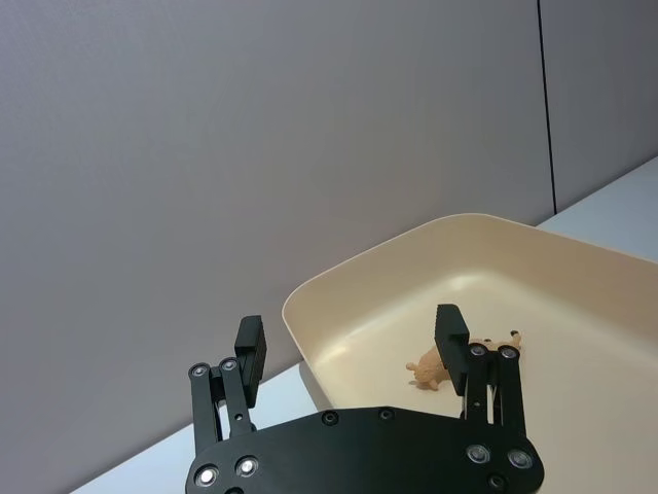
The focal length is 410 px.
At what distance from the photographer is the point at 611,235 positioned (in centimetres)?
47.2

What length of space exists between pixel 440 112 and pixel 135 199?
1.003 ft

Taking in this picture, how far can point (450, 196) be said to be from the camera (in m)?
0.459

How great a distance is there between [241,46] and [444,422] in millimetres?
307

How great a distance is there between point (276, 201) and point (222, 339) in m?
0.138

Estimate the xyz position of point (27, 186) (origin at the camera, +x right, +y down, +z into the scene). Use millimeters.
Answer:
(-212, -38, 280)

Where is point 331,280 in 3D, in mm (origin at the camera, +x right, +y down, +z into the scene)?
(1, 40, 408)

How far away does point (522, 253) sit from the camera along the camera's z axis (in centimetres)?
39.4

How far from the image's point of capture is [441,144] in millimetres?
434

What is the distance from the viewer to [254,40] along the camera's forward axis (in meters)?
0.322

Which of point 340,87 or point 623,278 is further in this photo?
point 340,87

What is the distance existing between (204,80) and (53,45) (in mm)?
98

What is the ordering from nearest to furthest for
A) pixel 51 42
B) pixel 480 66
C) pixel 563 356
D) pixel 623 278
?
pixel 51 42 < pixel 623 278 < pixel 563 356 < pixel 480 66

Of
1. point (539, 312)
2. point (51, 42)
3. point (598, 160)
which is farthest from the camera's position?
point (598, 160)

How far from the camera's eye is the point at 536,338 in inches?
14.01

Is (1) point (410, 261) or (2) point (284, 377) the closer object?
(2) point (284, 377)

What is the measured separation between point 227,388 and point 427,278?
338 mm

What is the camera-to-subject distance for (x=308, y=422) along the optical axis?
12.1 cm

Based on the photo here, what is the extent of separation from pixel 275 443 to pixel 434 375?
0.238m

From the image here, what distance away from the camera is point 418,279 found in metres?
0.449

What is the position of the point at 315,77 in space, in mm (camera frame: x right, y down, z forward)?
(-14, -142, 353)

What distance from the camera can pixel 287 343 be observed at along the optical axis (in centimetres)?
41.1

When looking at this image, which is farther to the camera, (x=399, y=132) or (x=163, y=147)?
(x=399, y=132)
